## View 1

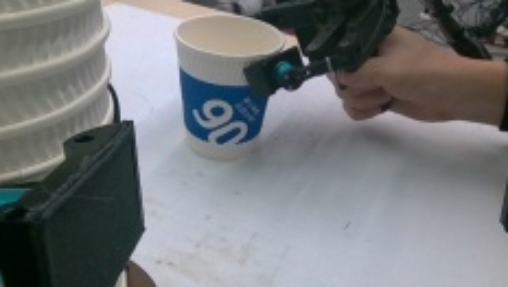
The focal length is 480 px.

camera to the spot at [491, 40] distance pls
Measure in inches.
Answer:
101.0in, roughly.
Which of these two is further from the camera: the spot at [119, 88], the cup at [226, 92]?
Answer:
The spot at [119, 88], it's more distant.
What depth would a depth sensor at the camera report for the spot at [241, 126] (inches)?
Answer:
Looks like 13.9in.
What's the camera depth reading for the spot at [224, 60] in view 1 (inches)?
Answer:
Estimated at 12.4in.
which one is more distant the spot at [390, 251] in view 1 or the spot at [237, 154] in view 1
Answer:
Looks like the spot at [237, 154] in view 1.
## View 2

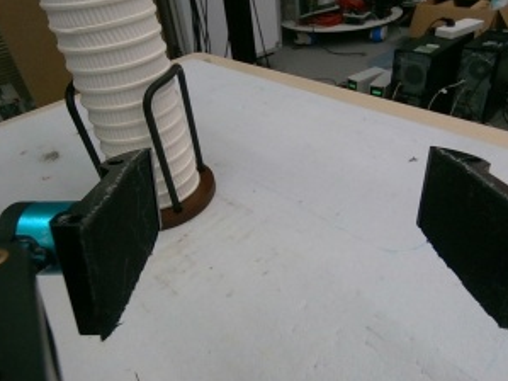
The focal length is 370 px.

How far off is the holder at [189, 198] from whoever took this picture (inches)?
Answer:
Estimated at 13.7in.
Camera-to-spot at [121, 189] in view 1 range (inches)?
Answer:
About 3.7in from the camera.
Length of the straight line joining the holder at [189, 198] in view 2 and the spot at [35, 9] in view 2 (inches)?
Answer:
Approximately 68.6in.
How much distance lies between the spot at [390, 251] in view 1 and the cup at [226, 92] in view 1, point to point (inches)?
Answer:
6.0in or so.
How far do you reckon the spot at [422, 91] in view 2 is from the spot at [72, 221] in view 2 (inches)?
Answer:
66.1in
